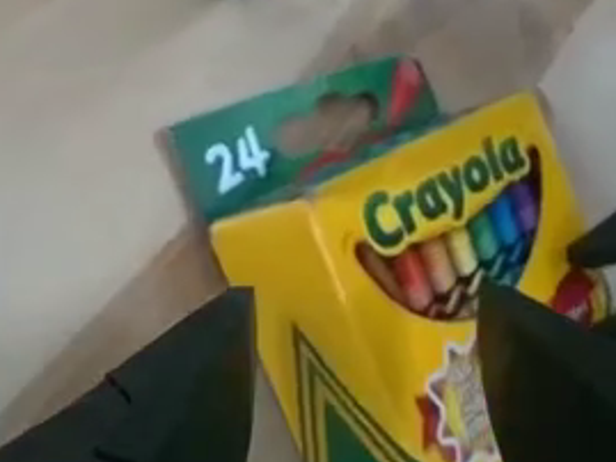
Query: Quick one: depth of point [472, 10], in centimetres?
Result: 19.0
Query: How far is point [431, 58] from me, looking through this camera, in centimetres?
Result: 17.8
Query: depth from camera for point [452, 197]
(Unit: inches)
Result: 5.4
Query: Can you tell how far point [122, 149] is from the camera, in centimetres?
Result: 12.7
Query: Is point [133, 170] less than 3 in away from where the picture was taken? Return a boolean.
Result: False
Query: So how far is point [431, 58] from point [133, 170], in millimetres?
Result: 84
